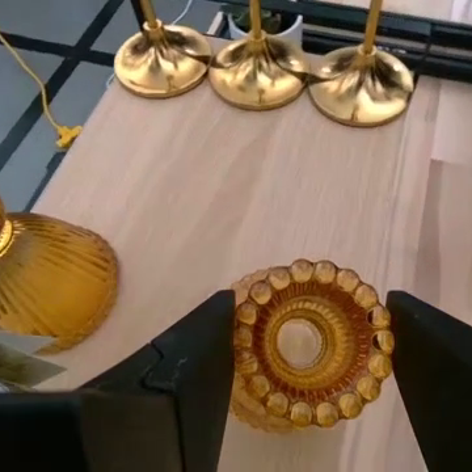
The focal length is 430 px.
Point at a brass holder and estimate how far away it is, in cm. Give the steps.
Position in the image: (363, 80)
Endpoints: (342, 49), (406, 103)
Apparent size = √((406 - 342)² + (103 - 49)²) = 84 px
Real size ≈ 5.6 cm
Depth = focal length · real size / apparent size = 430 · 5.6 / 84 = 28.7 cm
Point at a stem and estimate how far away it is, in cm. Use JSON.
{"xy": [371, 38], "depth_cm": 24.3}
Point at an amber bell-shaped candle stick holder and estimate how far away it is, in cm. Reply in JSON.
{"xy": [37, 262], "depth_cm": 18.5}
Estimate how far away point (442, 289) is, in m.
0.37
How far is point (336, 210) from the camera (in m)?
0.24
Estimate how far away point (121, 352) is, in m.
0.20
